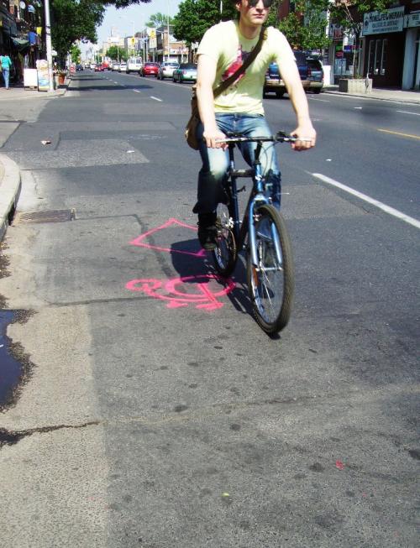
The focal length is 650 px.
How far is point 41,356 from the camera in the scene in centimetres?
377

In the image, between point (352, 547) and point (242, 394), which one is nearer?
point (352, 547)

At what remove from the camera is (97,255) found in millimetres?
5805

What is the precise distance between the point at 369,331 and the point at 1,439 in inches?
89.7

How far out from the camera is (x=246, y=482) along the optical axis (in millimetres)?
2561

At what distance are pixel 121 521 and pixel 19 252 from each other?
401 centimetres

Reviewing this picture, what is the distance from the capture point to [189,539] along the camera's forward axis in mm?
2256

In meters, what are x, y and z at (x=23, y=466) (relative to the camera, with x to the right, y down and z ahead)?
(-0.77, 0.79, 2.68)

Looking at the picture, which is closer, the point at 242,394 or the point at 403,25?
the point at 242,394

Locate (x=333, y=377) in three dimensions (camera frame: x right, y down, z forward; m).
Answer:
(0.66, 0.55, 3.46)

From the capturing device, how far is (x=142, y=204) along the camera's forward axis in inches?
307

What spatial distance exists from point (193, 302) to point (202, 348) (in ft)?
2.67

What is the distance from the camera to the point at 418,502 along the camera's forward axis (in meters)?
2.44

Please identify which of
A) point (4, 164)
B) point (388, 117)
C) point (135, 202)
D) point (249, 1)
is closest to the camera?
point (249, 1)

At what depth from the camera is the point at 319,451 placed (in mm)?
2773

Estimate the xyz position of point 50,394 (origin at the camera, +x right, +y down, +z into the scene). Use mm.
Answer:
(-806, 612, 3299)

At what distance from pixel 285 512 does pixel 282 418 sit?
27.5 inches

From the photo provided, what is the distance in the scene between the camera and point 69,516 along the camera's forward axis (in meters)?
2.38

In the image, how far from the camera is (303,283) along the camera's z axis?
498 centimetres

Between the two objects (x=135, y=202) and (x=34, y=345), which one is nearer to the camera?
(x=34, y=345)

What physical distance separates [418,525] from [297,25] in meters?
48.8

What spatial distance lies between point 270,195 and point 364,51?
47551 mm

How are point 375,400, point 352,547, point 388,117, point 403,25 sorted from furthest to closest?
point 403,25
point 388,117
point 375,400
point 352,547
